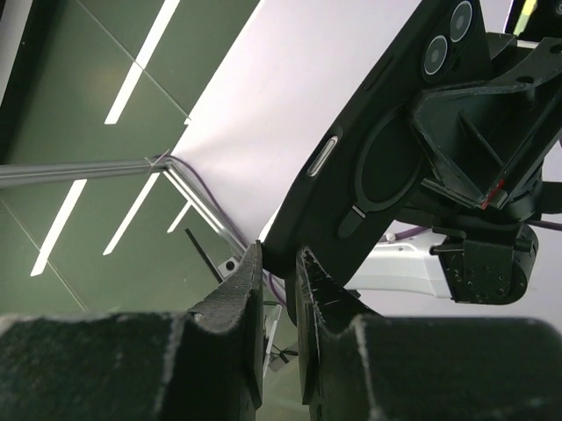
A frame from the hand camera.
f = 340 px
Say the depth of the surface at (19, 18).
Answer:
about 1.33 m
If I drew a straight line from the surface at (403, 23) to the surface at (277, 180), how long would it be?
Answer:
about 0.42 m
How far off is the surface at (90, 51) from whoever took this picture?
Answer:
about 1.30 m
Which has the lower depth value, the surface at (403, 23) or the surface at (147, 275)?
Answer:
the surface at (403, 23)
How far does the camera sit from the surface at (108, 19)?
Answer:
about 1.23 m
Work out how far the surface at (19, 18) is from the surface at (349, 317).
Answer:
about 1.81 m
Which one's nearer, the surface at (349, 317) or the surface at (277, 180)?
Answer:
the surface at (349, 317)
